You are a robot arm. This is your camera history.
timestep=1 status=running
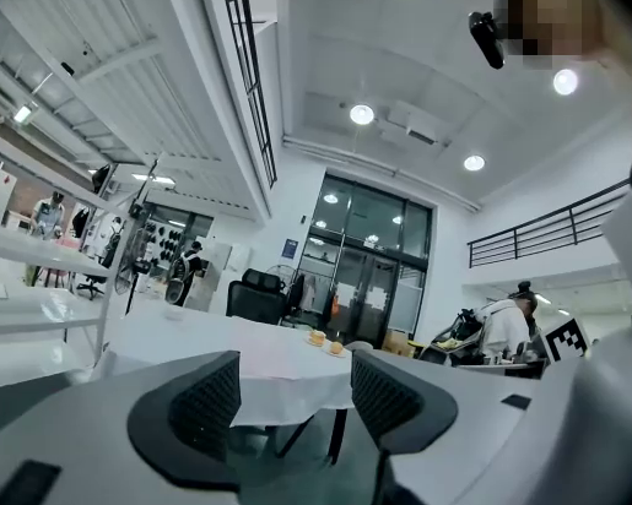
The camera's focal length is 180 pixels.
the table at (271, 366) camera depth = 58 centimeters
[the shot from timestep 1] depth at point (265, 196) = 364 centimeters
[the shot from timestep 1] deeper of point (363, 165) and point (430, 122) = Point (363, 165)
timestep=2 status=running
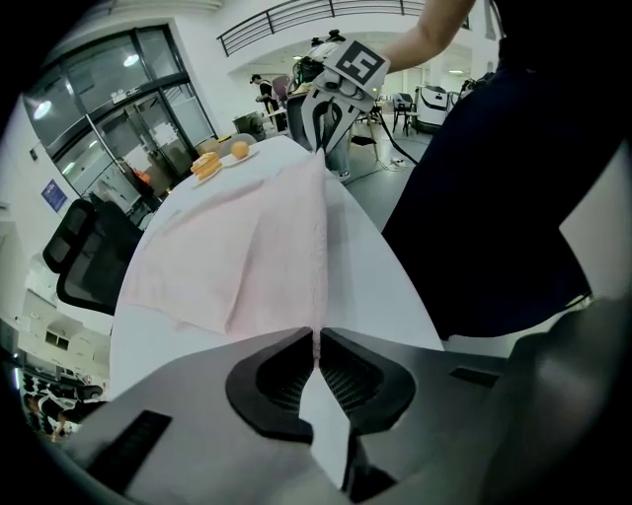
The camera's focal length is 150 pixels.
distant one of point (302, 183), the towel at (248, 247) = Point (302, 183)
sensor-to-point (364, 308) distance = 15 centimeters
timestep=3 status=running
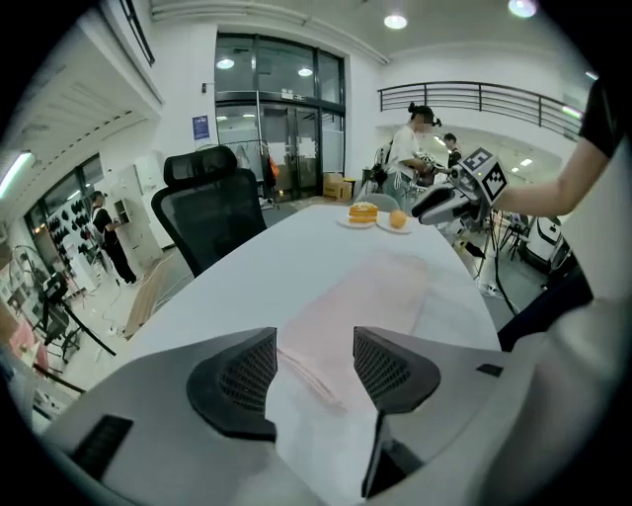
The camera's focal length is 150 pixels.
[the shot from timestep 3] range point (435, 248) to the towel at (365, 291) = 35 centimeters
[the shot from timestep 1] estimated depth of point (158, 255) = 403 centimeters
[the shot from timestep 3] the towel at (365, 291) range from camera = 28 centimeters
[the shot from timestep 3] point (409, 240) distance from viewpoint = 46 centimeters
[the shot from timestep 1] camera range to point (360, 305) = 462 centimeters
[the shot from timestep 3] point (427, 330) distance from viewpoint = 20 centimeters
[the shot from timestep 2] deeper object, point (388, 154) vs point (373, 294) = Point (388, 154)
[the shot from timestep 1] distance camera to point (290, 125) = 431 centimeters
